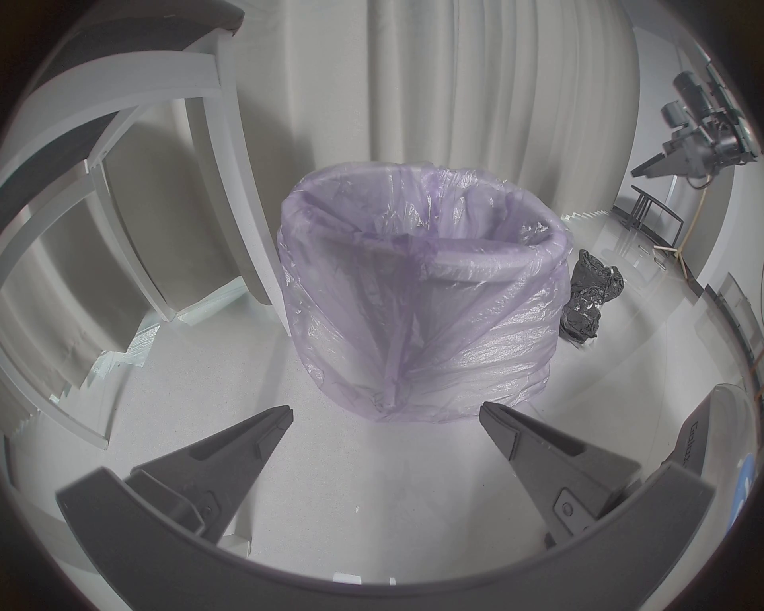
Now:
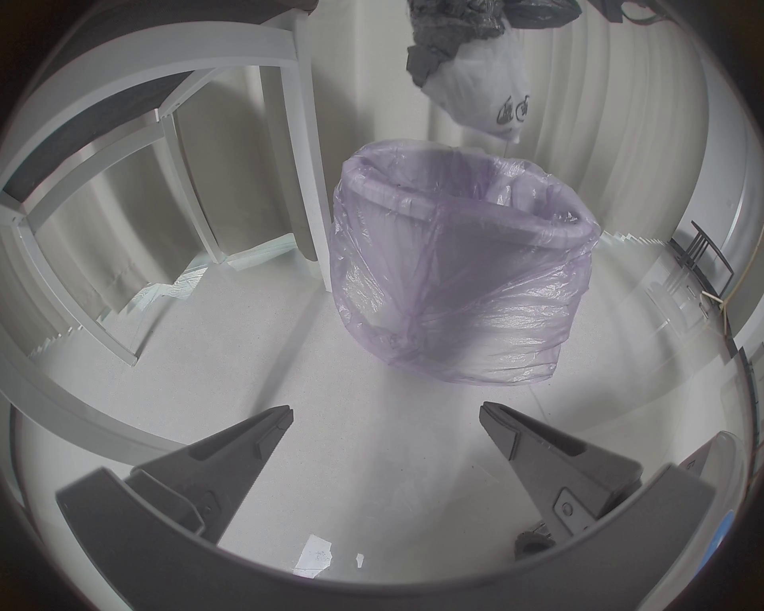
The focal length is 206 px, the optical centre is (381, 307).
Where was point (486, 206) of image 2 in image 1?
[464, 245]
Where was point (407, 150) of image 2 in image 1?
[352, 175]
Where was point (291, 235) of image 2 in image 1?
[241, 279]
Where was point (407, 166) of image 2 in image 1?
[355, 192]
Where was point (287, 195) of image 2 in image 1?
[229, 238]
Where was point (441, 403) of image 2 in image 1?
[435, 432]
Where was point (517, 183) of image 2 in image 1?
[472, 193]
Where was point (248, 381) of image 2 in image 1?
hidden
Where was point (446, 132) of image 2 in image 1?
[388, 145]
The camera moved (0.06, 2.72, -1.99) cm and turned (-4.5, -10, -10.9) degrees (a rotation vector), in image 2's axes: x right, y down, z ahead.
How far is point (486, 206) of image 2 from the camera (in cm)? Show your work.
Same point in image 1: (464, 245)
Lens distortion: too large to triangulate
Depth ≈ 9.4 cm
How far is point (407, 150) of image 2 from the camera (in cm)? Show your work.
Same point in image 1: (352, 175)
Lens distortion: too large to triangulate
Depth ≈ 21.4 cm
